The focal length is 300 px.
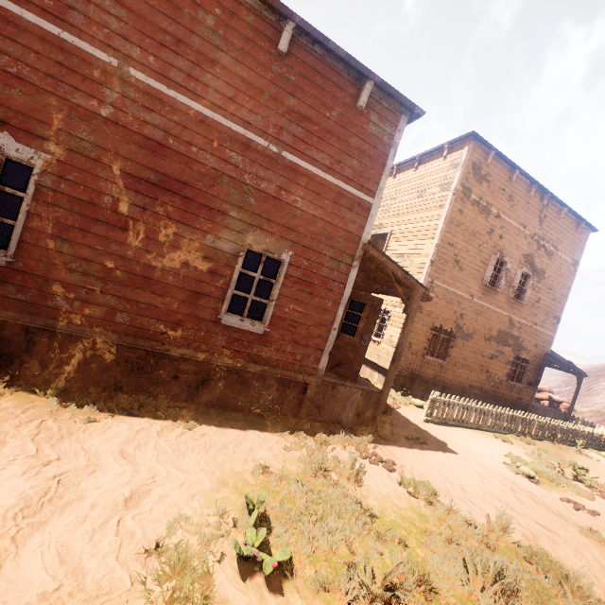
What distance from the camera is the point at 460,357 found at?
14.0 metres

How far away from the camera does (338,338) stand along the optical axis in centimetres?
768

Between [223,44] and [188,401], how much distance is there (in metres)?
6.26

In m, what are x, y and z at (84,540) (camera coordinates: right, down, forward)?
(-1.85, 2.02, 2.56)

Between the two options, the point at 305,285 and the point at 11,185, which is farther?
the point at 11,185

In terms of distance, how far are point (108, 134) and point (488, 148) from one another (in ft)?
46.6

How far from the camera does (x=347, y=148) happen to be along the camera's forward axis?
20.2ft

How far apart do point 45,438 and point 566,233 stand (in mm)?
21384

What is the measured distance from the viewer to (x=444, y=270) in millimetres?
12906

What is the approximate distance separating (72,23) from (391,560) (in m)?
8.15

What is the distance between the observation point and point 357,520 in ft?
12.1

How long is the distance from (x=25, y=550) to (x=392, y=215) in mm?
16401

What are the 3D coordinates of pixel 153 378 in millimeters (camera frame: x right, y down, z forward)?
(-2682, 1371, 5449)

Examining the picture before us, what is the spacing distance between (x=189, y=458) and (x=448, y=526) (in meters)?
3.87

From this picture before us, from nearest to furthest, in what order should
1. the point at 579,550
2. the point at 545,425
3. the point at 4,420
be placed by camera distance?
1. the point at 4,420
2. the point at 579,550
3. the point at 545,425

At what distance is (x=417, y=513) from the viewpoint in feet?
14.7

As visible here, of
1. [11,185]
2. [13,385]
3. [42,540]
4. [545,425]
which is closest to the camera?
[42,540]

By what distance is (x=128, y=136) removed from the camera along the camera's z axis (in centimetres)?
473

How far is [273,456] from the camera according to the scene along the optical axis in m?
4.79

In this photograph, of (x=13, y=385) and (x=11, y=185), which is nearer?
(x=13, y=385)

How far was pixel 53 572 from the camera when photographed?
2258 millimetres

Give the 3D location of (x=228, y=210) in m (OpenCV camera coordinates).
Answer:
(-1.33, -1.66, 5.44)

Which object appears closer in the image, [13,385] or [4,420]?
[4,420]
